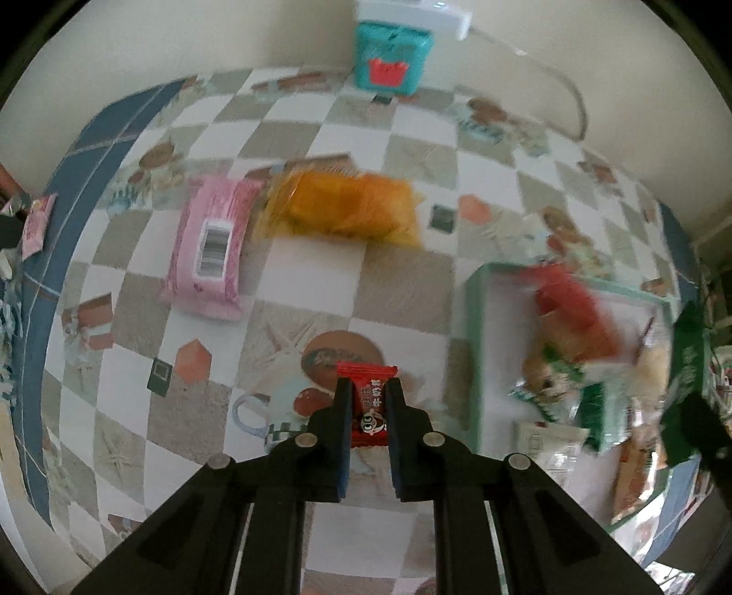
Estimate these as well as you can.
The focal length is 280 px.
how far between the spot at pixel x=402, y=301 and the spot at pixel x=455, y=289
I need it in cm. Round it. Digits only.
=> 4
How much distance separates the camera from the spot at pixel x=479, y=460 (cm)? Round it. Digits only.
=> 7
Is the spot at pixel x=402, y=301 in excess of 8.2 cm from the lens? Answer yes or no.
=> Yes
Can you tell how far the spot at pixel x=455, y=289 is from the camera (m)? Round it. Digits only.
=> 0.19
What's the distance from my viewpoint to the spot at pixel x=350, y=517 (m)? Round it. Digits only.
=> 0.15
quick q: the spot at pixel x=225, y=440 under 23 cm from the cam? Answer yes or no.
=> Yes
